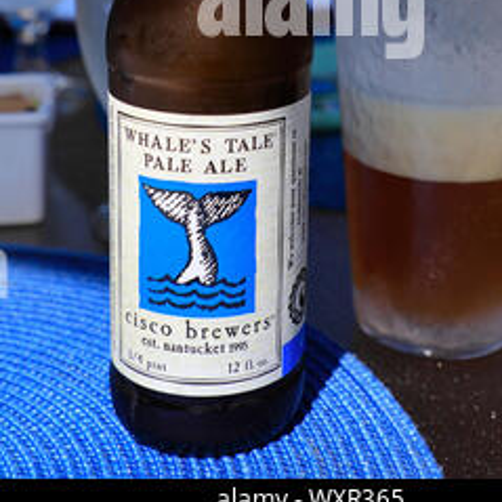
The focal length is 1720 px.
1. I'm curious how long the white and blue label seen at (x=208, y=246) is.
[A] 5.4 inches [B] 9.1 inches [C] 3.2 inches [D] 1.9 inches
[C] 3.2 inches
2. Give me the depth of the beer bottle seen at (x=208, y=106).
[A] 34.2 inches [B] 19.7 inches
[B] 19.7 inches
